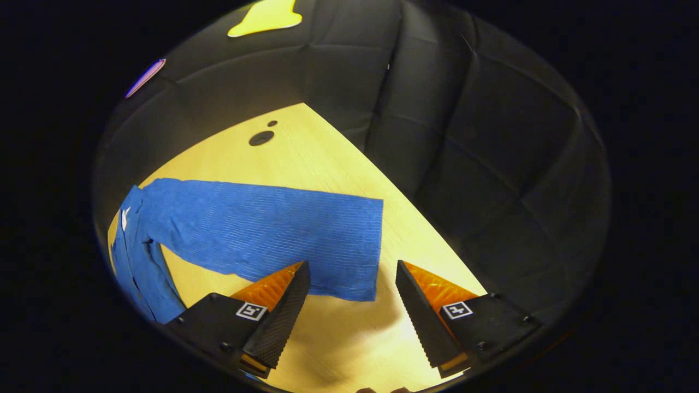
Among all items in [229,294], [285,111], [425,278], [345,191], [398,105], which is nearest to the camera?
[425,278]

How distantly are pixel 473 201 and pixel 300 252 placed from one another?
0.611m

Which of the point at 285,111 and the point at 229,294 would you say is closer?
the point at 229,294

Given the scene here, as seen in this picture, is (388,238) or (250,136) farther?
(250,136)

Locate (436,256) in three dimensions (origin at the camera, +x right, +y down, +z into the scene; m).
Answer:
(0.101, 0.075, 0.179)

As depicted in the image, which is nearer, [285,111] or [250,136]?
[250,136]

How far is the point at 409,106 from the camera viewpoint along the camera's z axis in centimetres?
51.9

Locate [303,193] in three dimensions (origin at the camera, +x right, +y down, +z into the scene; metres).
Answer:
(-0.062, -0.011, 0.224)

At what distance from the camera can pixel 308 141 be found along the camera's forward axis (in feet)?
1.014

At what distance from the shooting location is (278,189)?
0.229 m

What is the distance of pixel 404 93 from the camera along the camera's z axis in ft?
1.618

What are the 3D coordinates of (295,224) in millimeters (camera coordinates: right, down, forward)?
(-65, 31, 197)

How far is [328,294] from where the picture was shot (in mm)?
149

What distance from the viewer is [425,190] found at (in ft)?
2.300

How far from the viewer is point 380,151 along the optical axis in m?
0.707

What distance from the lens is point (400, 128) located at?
1.953ft

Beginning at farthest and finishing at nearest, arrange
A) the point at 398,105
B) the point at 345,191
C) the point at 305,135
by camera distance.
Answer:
the point at 398,105
the point at 305,135
the point at 345,191

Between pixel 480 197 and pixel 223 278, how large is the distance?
71.0cm

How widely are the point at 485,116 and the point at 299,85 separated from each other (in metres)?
0.565

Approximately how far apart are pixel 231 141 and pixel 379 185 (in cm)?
35.2

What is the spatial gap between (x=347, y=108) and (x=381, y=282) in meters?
0.605

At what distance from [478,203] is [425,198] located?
249 mm

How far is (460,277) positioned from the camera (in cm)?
16.0
